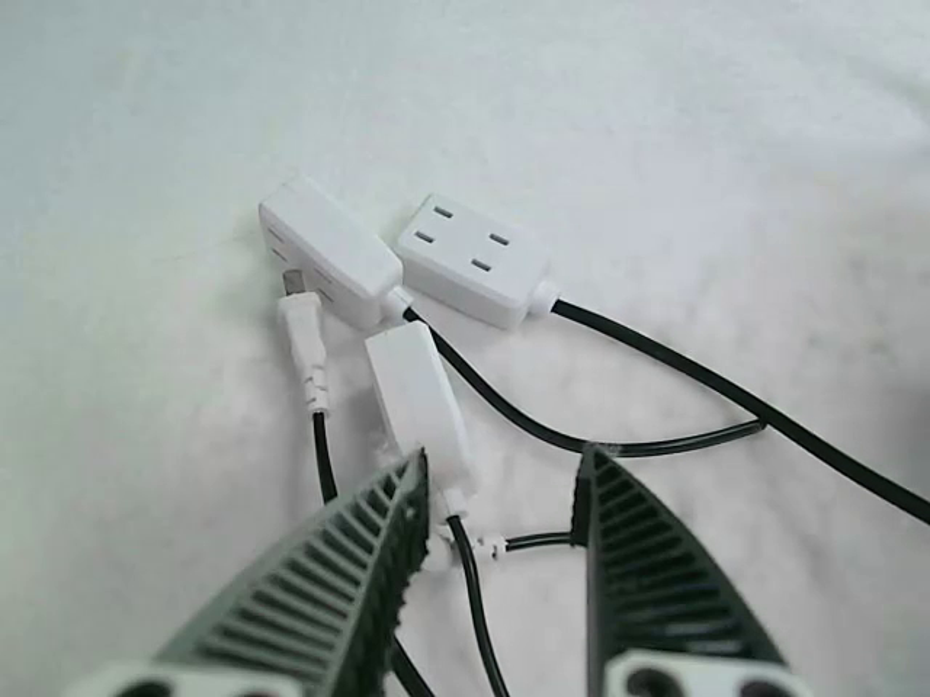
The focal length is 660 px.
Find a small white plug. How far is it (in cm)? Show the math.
Location: (483, 267)
Edges: (404, 232), (556, 300)
Apparent span = sqrt((556 - 404)^2 + (300 - 232)^2) = 167 px
Real span: about 4.9 cm
Distance = focal length * real span / apparent span = 660 * 4.9 / 167 = 19.4 cm
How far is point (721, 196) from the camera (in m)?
0.22
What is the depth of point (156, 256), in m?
0.22
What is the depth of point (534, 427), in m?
0.18
